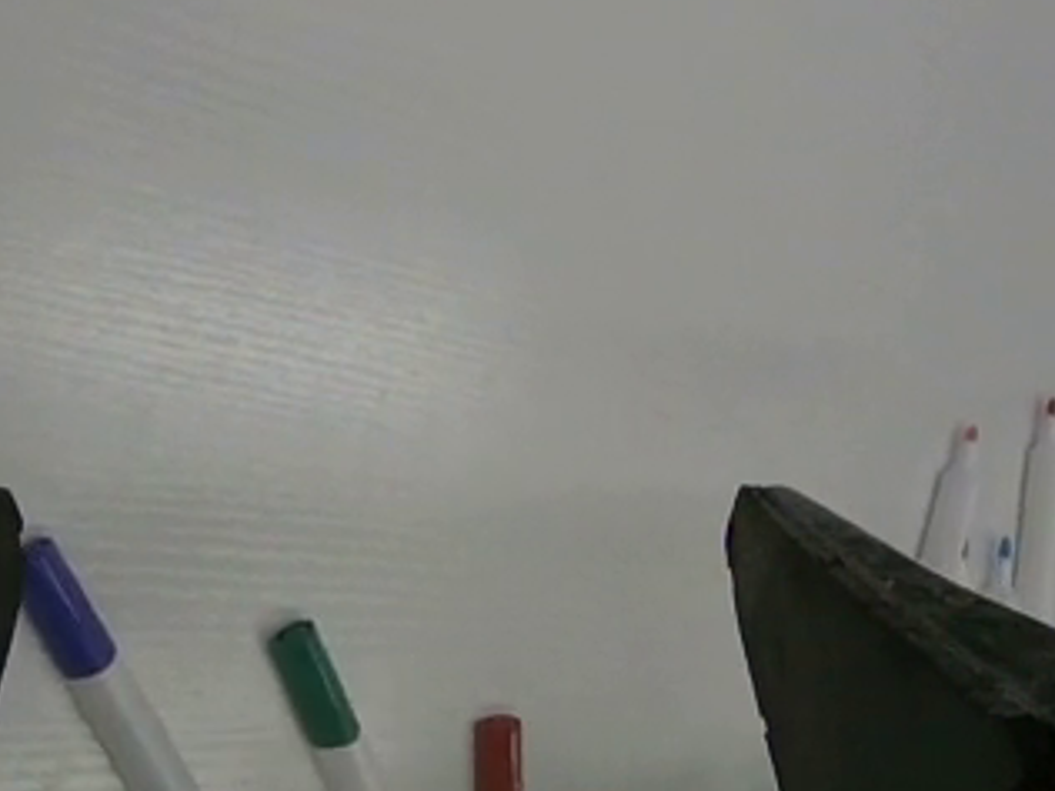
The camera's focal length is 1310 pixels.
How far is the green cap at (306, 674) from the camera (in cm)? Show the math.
Actual size ≈ 3.4 cm
Endpoints: (284, 625), (340, 747)
Size in pixels = √((340 − 284)² + (747 − 625)²) = 134 px
Depth = focal length × actual size / size in pixels = 1310 × 3.4 / 134 = 33.2 cm
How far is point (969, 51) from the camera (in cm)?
46.0
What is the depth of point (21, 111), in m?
0.278
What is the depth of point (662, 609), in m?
0.383
